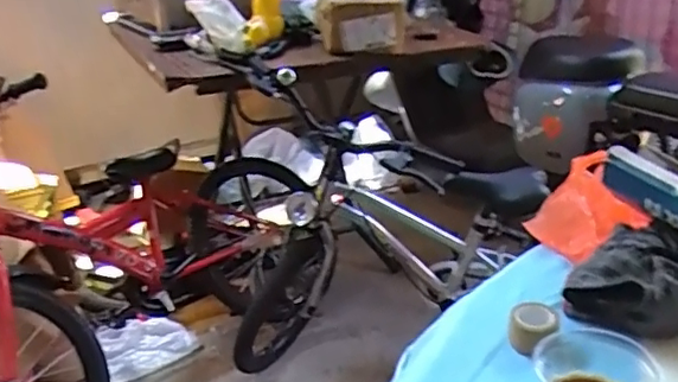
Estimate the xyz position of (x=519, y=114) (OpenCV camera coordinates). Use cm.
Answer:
(69.3, -29.3, 259.0)

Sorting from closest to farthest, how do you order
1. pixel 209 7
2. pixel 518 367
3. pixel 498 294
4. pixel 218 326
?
1. pixel 518 367
2. pixel 498 294
3. pixel 209 7
4. pixel 218 326

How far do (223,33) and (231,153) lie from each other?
34.28 inches

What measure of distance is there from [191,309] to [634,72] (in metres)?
1.49

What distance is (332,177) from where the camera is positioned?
5.203ft

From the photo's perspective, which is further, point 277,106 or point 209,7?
point 277,106

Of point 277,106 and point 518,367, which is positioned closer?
point 518,367

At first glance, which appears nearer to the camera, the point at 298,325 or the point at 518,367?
the point at 518,367

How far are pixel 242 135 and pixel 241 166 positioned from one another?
63.2cm

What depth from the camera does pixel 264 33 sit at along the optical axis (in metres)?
1.87

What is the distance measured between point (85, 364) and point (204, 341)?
357 mm

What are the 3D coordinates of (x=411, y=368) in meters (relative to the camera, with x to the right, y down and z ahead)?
(0.057, 0.140, 0.532)

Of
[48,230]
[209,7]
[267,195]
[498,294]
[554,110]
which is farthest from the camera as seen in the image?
[267,195]

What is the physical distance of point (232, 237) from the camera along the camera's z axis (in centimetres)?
203.3

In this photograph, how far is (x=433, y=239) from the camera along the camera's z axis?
1.66 metres

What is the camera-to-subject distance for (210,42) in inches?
70.14

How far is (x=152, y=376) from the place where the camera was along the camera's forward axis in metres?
1.88

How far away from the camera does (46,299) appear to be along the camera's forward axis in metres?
1.63

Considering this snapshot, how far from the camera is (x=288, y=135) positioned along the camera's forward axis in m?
2.96

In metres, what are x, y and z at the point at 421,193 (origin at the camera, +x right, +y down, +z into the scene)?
(0.358, 0.013, 2.938)

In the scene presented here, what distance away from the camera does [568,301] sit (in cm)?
55.9

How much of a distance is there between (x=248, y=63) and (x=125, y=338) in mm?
893

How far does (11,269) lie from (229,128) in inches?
39.49
